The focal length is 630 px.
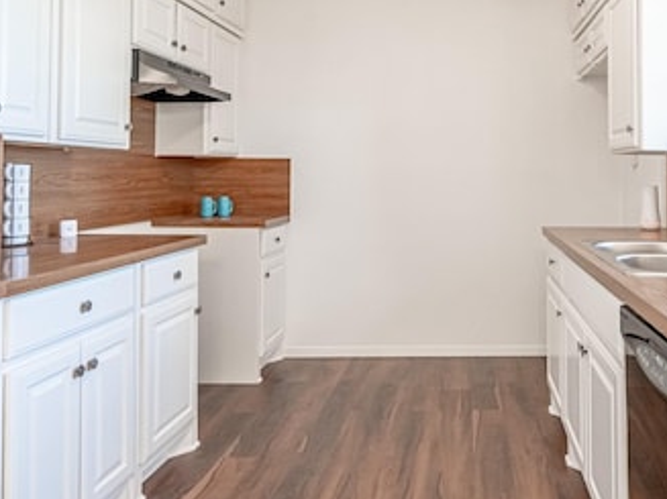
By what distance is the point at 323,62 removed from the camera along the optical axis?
4064 mm

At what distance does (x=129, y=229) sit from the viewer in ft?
11.1

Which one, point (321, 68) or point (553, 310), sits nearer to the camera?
point (553, 310)

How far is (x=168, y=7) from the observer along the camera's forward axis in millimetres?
3132

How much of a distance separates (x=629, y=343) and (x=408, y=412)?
1874 millimetres

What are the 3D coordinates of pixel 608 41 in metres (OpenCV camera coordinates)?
(1.28, -0.96, 2.75)

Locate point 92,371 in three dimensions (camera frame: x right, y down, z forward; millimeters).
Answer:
(-699, 358, 2012)

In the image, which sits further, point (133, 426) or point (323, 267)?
point (323, 267)

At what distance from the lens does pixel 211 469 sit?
262 cm

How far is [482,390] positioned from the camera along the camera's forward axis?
3.39 metres

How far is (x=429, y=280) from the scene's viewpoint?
407cm

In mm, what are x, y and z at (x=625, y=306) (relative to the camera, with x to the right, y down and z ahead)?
(701, 138, 1452)

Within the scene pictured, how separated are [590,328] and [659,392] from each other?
0.76 metres

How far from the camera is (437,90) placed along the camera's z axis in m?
3.96

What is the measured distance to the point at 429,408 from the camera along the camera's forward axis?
3.16 meters

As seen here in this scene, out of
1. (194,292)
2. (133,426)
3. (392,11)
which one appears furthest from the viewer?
(392,11)

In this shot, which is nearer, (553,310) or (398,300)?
(553,310)

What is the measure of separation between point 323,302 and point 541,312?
1.40m

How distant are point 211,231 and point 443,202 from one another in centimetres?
144

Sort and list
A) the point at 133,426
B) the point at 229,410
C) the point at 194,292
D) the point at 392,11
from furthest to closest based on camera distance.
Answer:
the point at 392,11
the point at 229,410
the point at 194,292
the point at 133,426

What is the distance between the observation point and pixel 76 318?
6.28 ft

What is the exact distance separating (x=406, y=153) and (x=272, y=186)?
89 centimetres

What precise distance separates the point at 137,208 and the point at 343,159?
4.16 feet
